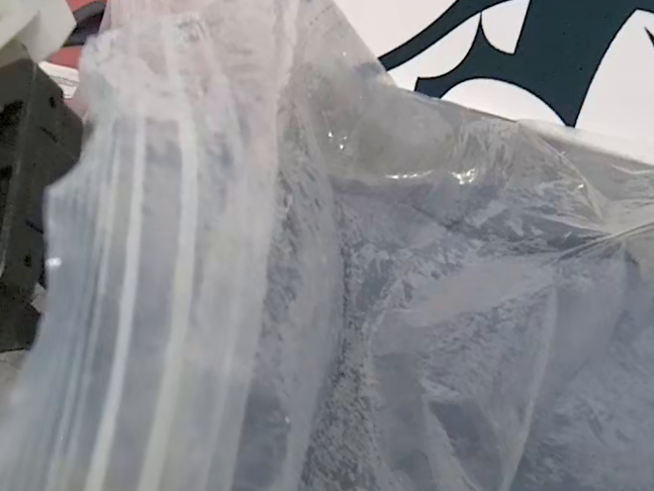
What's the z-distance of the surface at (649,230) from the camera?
39.5cm
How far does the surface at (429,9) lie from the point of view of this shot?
50.7cm
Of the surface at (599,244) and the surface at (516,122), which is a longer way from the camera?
the surface at (516,122)
